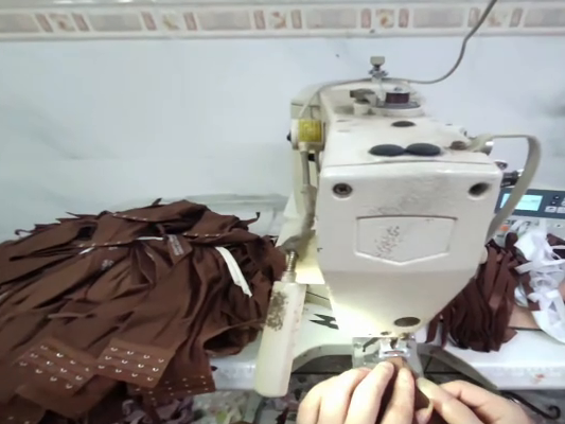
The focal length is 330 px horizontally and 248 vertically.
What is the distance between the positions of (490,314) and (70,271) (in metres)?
0.587

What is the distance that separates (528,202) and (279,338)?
2.134 ft

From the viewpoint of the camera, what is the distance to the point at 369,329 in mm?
221

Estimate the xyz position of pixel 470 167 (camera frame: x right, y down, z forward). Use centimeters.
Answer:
(8.0, -2.6, 13.6)

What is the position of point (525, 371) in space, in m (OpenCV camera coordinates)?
(0.320, 0.277, 0.355)

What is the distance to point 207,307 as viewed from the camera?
427 millimetres

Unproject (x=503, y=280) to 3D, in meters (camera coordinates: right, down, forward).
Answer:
(0.346, 0.138, 0.457)

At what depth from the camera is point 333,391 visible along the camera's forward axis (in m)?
0.240

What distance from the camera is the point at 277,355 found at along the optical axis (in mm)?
196

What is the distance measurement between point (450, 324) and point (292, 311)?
1.160ft

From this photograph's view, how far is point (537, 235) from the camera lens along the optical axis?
50.6 cm

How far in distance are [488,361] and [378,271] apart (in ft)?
1.216

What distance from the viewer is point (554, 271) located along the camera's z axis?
46.4 cm

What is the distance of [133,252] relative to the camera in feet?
1.719

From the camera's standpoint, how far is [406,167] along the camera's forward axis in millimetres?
141

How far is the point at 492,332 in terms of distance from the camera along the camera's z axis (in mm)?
390
